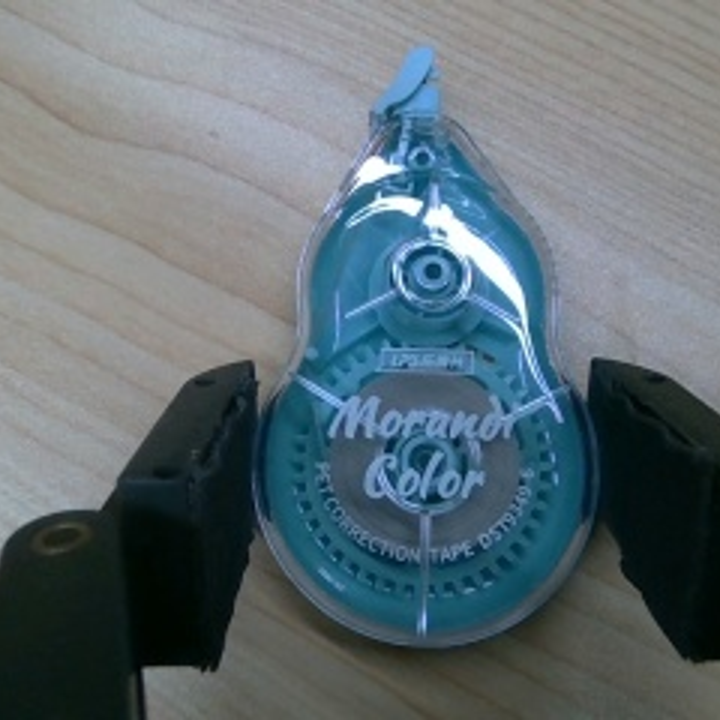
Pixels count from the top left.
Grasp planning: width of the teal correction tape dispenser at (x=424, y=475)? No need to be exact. Around 4 cm across.
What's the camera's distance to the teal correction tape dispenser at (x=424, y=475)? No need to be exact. Maybe 8 cm.
